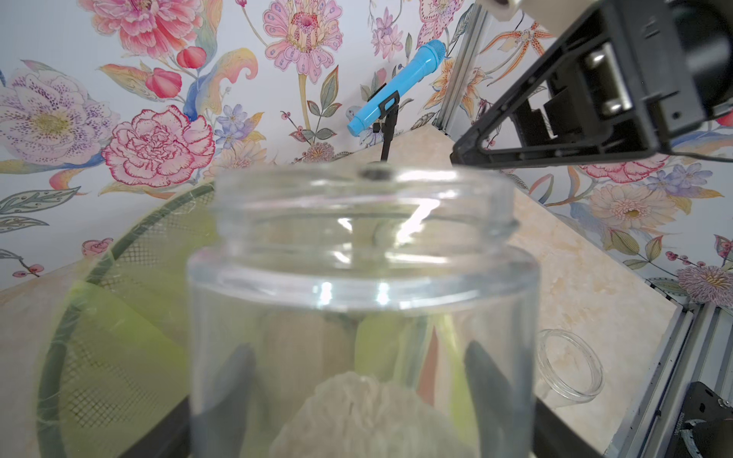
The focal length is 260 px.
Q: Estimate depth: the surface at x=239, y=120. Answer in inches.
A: The depth is 18.5 in.
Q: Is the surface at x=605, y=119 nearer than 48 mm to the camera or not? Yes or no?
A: no
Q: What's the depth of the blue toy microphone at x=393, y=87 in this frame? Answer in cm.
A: Maybe 47.0 cm.
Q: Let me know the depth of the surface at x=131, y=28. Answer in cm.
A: Looks like 32.0 cm.
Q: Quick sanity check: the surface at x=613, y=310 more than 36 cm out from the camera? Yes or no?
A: yes
